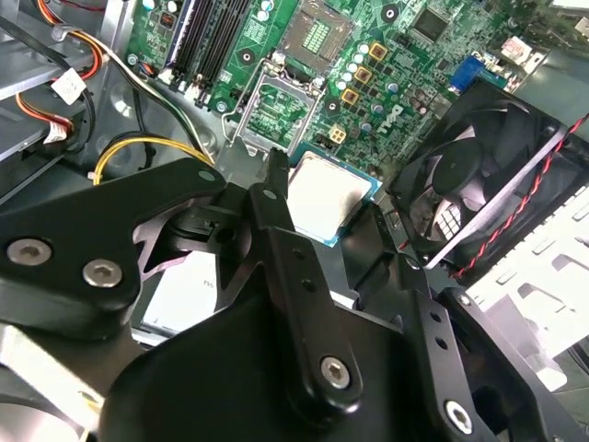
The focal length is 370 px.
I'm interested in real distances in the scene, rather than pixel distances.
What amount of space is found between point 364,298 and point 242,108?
0.208 metres

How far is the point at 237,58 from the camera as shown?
0.270 metres

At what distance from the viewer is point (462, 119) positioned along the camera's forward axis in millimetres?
232

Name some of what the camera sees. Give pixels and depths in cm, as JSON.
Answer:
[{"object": "black round fan", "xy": [469, 184], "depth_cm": 19.7}, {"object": "cpu", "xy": [328, 196], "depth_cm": 15.1}, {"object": "socket", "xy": [276, 105], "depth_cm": 28.9}]

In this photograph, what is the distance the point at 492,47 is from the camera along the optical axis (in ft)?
0.846

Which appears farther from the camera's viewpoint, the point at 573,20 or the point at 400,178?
the point at 400,178

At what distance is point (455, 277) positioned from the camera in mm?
196

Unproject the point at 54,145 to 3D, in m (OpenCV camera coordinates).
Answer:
(-0.166, -0.051, 0.250)

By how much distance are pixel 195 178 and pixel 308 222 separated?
65 mm

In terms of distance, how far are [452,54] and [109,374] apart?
29.2 cm

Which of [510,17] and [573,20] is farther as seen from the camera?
[510,17]

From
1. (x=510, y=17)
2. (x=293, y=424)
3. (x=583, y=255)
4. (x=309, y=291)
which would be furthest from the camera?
(x=583, y=255)

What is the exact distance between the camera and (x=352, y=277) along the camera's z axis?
0.464ft

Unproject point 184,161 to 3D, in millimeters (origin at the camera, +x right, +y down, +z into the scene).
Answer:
(-32, -17, 109)

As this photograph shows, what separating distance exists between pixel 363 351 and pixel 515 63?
0.253 m

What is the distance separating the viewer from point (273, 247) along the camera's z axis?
0.288 feet

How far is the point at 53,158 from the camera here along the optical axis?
27.9 centimetres

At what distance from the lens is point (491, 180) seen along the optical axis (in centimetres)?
18.6
